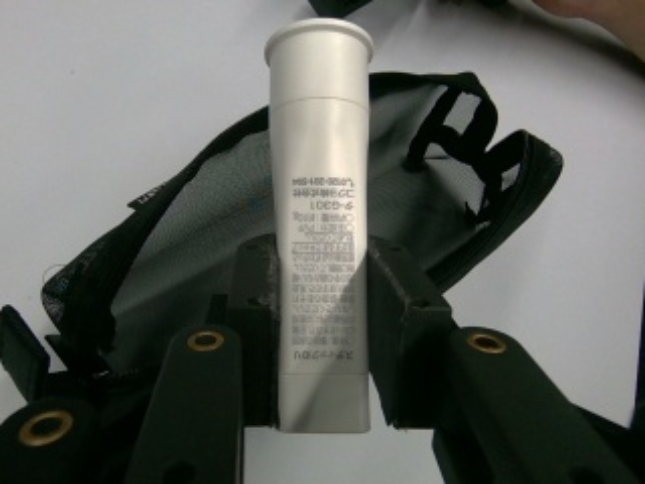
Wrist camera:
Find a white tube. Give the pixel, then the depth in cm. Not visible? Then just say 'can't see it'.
<319, 216>, 9.7 cm

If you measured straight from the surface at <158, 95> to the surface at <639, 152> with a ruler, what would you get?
about 30.2 cm

